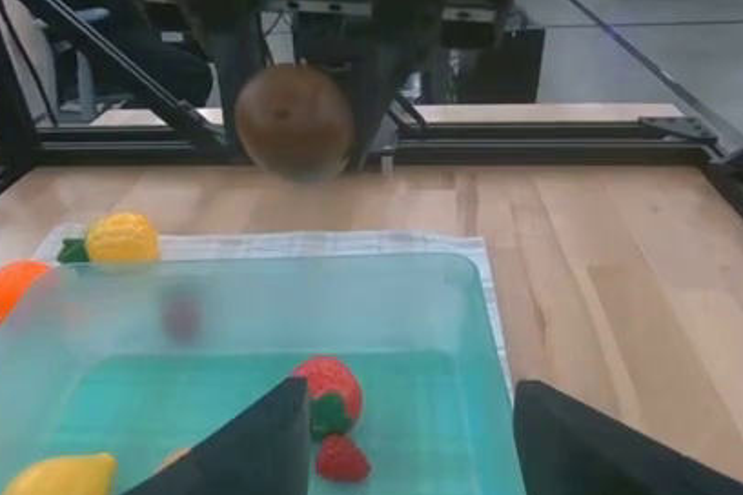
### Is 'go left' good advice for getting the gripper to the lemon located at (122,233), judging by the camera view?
yes

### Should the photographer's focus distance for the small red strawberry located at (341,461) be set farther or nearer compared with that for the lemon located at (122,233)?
nearer

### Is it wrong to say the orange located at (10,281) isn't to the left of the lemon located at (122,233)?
yes

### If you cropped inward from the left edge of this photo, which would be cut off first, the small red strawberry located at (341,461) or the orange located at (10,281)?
the orange

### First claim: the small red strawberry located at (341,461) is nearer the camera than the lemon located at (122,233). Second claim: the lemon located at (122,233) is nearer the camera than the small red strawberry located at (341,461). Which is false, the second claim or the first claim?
the second claim

